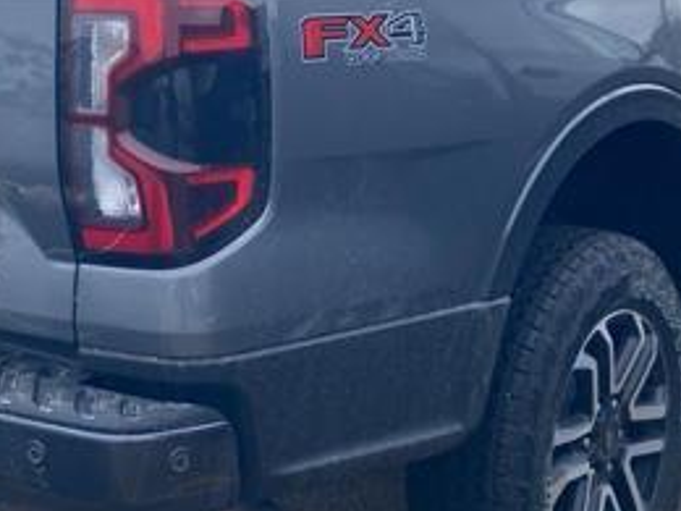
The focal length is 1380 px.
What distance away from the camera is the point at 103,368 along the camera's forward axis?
2112 millimetres

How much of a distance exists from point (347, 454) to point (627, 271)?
0.84 meters

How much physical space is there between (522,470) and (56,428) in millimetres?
936

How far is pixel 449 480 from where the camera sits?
2.63 meters

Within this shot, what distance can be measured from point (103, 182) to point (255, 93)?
26 cm

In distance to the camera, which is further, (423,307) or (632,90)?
(632,90)

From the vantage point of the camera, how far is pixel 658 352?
9.99 feet

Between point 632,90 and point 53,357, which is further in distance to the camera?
point 632,90

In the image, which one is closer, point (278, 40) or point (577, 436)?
point (278, 40)

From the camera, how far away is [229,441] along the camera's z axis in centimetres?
211

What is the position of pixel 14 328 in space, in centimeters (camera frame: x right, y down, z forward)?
(-51, 11, 218)

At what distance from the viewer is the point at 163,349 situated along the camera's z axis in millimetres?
2043

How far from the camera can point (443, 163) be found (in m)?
2.37

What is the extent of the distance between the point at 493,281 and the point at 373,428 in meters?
0.37

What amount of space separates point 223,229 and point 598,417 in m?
1.14

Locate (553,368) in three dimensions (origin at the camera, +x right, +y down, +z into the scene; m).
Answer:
(0.40, 0.21, 2.63)

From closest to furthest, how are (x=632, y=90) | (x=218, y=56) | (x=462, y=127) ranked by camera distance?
(x=218, y=56), (x=462, y=127), (x=632, y=90)

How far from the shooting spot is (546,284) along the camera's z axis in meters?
2.69

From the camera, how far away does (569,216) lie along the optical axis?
3173 millimetres

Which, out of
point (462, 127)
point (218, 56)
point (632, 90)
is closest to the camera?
point (218, 56)

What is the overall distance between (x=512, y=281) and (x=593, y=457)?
553 mm

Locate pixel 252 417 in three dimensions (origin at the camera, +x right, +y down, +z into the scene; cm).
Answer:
(-14, 25, 215)

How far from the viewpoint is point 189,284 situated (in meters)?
2.03
